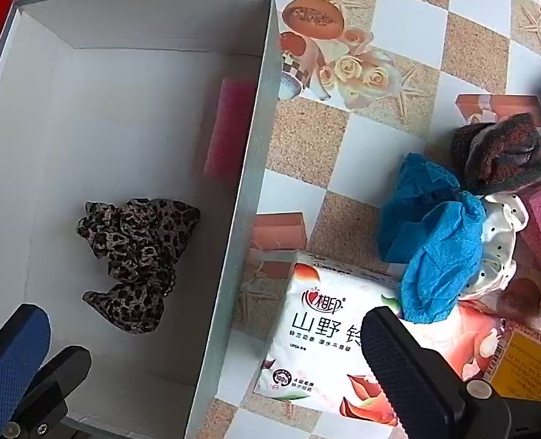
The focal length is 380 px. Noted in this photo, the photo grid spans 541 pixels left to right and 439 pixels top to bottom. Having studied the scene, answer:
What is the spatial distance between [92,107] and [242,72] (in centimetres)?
13.9

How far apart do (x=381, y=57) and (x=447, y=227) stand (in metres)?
0.164

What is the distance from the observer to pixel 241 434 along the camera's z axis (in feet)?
0.933

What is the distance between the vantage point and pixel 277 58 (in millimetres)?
250

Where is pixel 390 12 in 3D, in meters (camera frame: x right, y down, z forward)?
(0.112, -0.175, 0.281)

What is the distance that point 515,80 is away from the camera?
27.2 centimetres

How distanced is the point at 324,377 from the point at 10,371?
188 millimetres

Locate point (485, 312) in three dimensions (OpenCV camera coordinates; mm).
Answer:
(146, 62, 218)

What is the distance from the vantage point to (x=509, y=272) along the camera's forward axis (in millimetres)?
233

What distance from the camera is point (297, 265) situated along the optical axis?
22.8 cm

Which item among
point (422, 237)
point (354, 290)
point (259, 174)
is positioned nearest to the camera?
point (422, 237)

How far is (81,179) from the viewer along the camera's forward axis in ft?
0.984

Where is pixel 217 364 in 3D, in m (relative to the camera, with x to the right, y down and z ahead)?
(-0.034, 0.102, 0.249)

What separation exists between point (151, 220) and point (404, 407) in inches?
9.14

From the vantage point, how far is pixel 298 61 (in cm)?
28.9

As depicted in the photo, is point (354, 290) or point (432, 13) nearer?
point (354, 290)

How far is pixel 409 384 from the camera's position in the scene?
86mm

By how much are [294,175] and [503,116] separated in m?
0.194

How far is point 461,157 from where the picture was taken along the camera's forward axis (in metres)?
0.248

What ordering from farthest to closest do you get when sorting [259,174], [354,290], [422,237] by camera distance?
[259,174]
[354,290]
[422,237]

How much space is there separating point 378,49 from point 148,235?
23.8 centimetres

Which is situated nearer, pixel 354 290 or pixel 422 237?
pixel 422 237

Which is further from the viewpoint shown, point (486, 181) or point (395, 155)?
point (395, 155)
